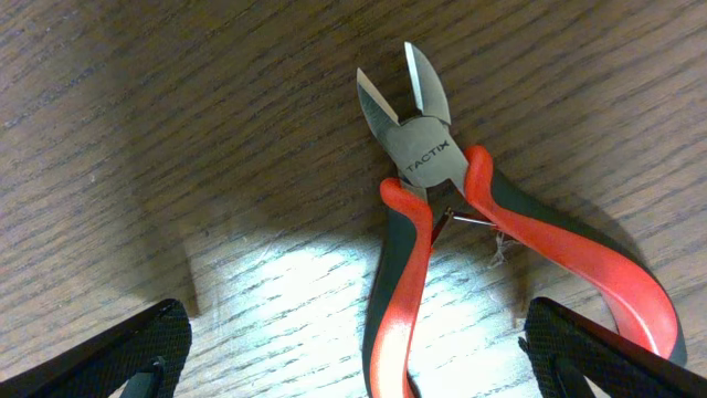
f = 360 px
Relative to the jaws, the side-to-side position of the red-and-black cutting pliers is 0.5 inches right.
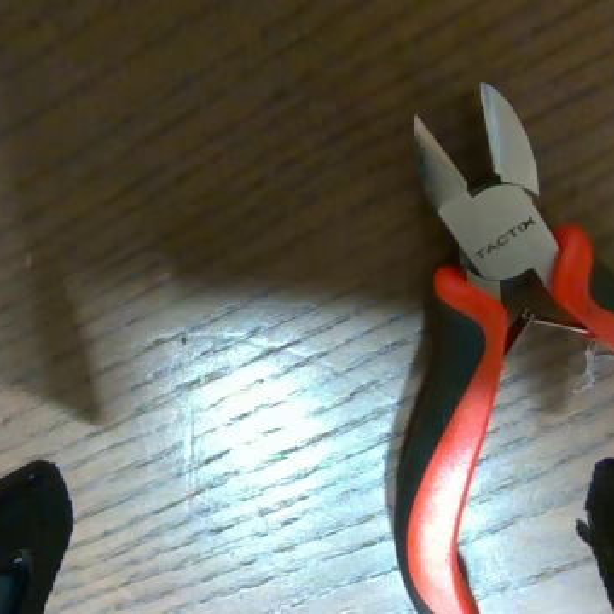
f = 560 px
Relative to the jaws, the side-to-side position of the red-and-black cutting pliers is 1.2 inches right.
